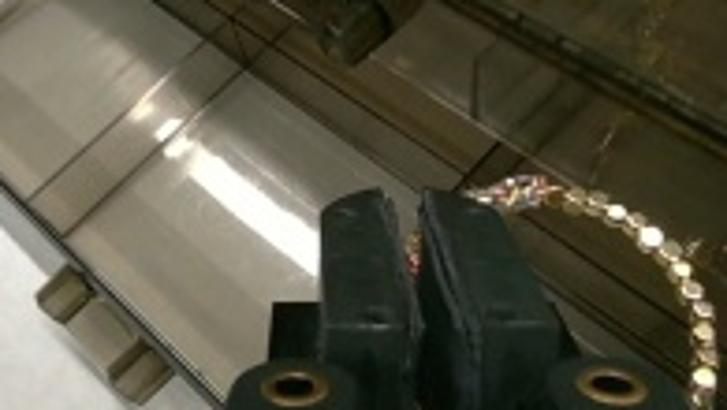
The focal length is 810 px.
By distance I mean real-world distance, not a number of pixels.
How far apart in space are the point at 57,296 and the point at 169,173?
1.82 inches

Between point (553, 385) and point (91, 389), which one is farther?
point (91, 389)

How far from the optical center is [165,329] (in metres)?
0.177

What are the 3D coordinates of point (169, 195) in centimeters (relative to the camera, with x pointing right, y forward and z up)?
(-4.7, 19.5, 0.2)

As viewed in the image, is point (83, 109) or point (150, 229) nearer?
point (150, 229)

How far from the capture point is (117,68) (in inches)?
8.54

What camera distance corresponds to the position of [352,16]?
141mm

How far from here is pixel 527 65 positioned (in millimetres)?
124

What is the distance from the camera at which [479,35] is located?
0.420 feet

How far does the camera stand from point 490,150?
0.148 meters

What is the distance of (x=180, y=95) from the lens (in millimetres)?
210

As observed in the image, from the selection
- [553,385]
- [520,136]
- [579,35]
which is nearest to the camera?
[553,385]

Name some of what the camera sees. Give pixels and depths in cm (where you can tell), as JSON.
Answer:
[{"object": "bottom drawer", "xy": [106, 132], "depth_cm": 20.6}, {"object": "gold beaded bracelet", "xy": [665, 262]}]

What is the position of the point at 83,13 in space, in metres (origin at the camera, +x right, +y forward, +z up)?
(-0.080, 0.229, 0.055)

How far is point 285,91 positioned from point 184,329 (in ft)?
0.211

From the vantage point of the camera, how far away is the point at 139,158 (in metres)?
0.201

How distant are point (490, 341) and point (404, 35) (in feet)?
0.268

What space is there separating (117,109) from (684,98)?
0.149 m
